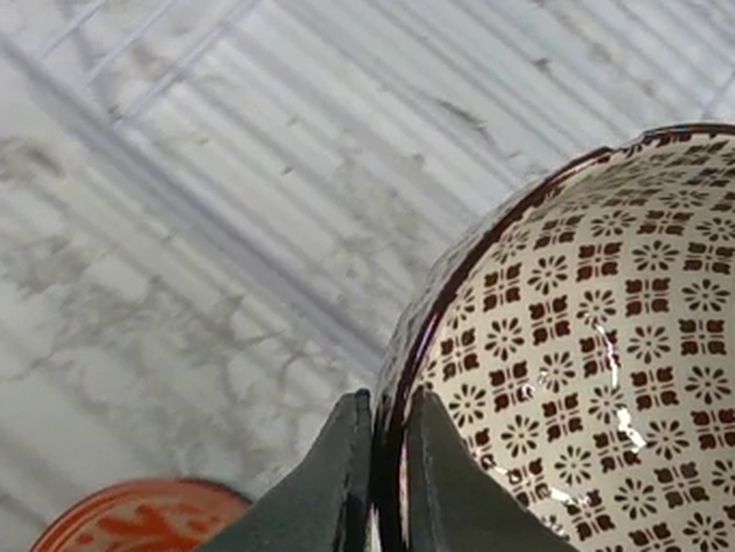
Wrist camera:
What's the 3D distance the spot at x=611, y=278 to the spot at x=218, y=422?
A) 692 millimeters
B) 366 millimeters
C) 193 millimeters
C)

Find the depth of the spot at x=218, y=422.
A) 651 millimeters
B) 331 millimeters
B)

What distance is the spot at x=41, y=398 from the camera at?
A) 321 millimeters
B) 467 millimeters
A)

Let me know the depth of the spot at x=11, y=52.
A) 599 millimeters
B) 214 millimeters
C) 358 millimeters
C)

How far away does the spot at x=121, y=106 sit from the point where this was shot?
A) 83 millimeters
B) 172 millimeters
C) 39 millimeters
D) 360 millimeters
D)

